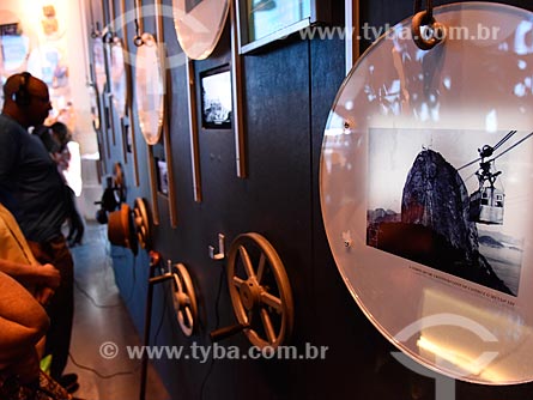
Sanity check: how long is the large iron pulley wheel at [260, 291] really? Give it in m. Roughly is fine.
0.3 metres

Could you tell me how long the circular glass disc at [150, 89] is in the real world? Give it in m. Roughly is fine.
0.4 metres

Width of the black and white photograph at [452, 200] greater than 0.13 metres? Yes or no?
yes

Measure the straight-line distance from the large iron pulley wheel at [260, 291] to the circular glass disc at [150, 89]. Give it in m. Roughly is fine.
1.1 metres

